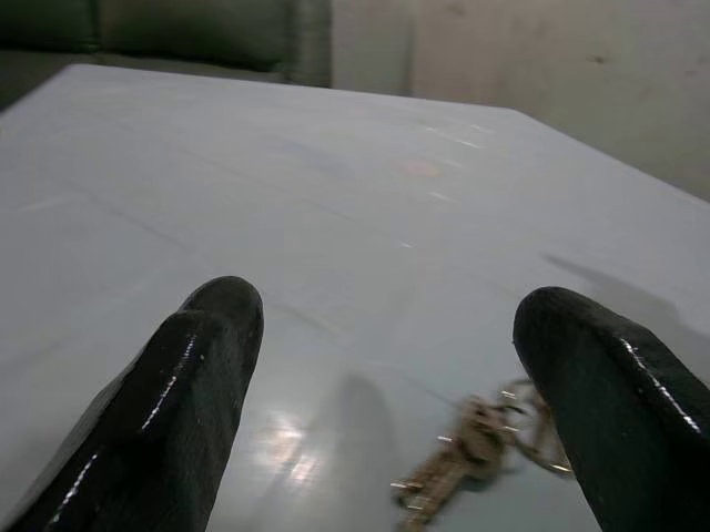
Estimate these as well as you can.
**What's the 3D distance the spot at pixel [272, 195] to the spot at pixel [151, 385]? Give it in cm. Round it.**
about 30 cm

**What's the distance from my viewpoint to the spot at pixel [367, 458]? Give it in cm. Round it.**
about 16 cm

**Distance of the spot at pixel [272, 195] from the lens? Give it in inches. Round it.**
about 14 in

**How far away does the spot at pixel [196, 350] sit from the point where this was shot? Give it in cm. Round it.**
about 7 cm

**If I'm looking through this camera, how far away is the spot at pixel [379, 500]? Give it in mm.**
about 147 mm

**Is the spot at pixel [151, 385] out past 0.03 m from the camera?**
yes

